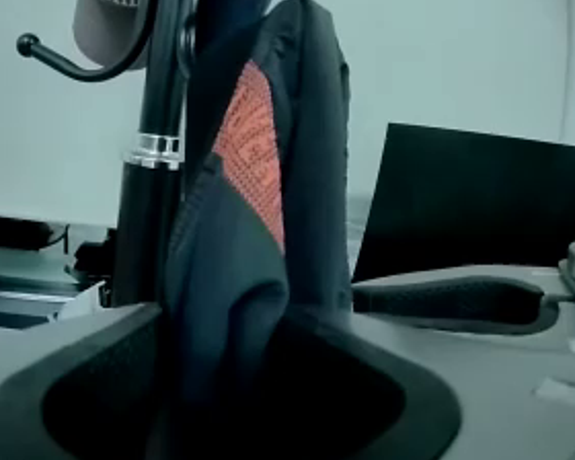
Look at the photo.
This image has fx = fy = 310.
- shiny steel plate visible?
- no
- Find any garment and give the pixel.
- (270,233)
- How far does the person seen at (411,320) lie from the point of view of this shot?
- not in frame
